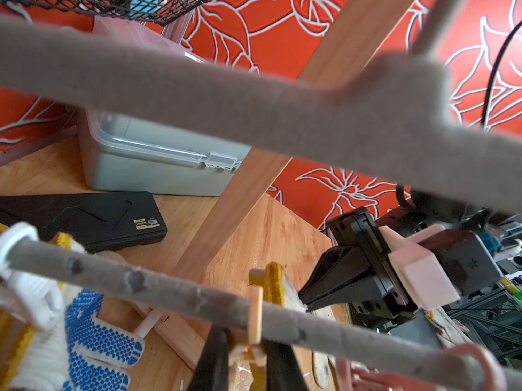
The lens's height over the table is thirty-three centimetres.
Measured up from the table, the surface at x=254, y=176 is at twenty-five centimetres.
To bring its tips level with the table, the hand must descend twenty-five centimetres.
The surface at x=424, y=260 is twenty-nine centimetres above the table.
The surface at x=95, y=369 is two centimetres above the table.
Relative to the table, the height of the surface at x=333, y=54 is thirty-four centimetres.
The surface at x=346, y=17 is thirty-six centimetres above the table.
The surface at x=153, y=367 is zero centimetres above the table.
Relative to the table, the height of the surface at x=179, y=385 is zero centimetres.
